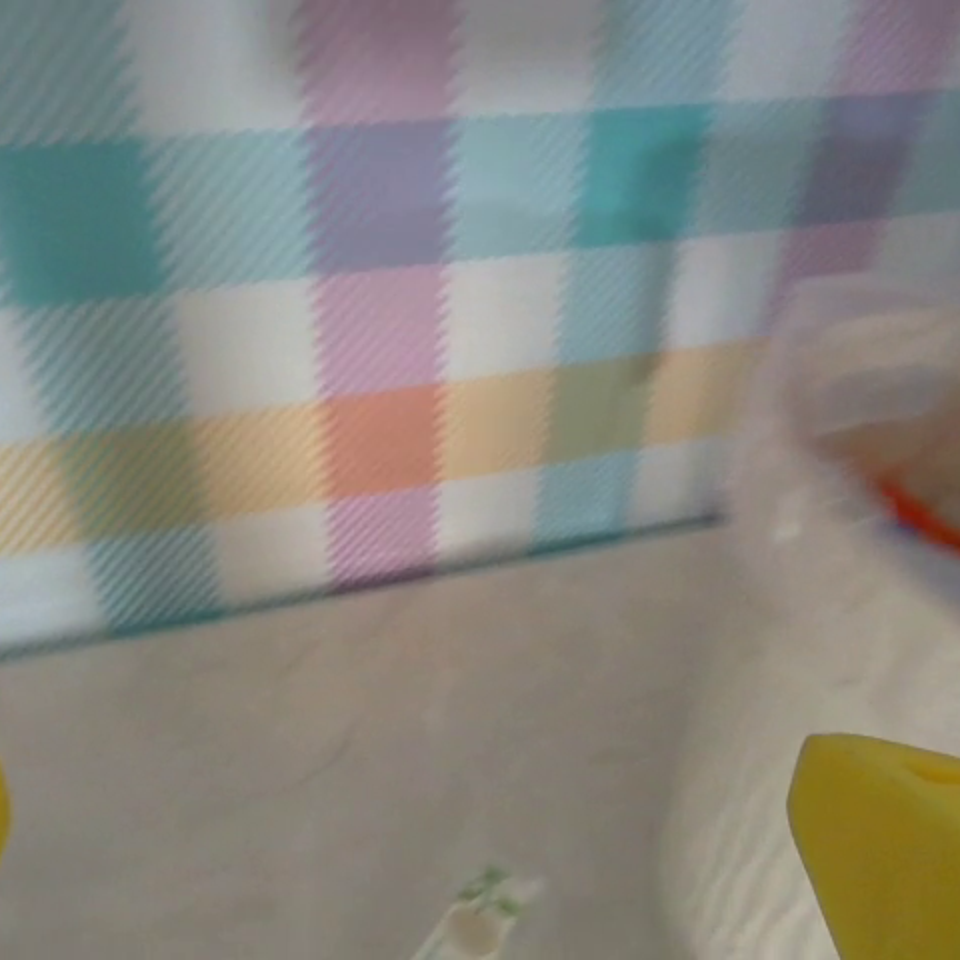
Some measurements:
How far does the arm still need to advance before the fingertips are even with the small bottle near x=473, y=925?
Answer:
about 16.8cm
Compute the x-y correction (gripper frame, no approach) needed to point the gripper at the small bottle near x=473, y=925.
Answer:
3.8cm right, then 27.2cm down
